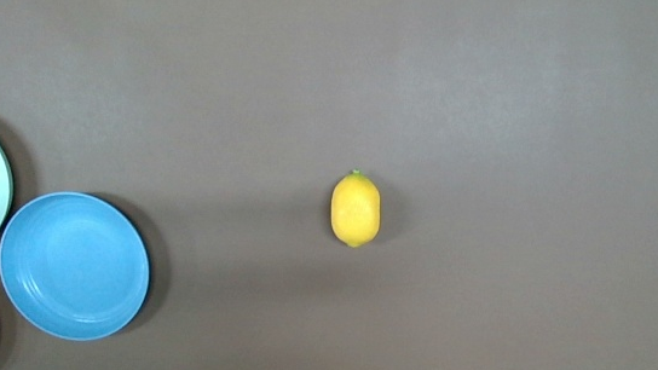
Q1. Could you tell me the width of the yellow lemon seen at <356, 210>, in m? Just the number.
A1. 0.059

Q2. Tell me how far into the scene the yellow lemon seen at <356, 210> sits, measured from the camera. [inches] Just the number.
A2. 21.4

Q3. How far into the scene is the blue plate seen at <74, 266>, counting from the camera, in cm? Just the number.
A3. 61.9

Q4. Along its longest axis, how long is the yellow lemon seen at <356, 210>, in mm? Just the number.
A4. 92

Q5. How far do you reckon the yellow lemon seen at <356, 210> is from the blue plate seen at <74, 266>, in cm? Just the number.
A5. 39.4

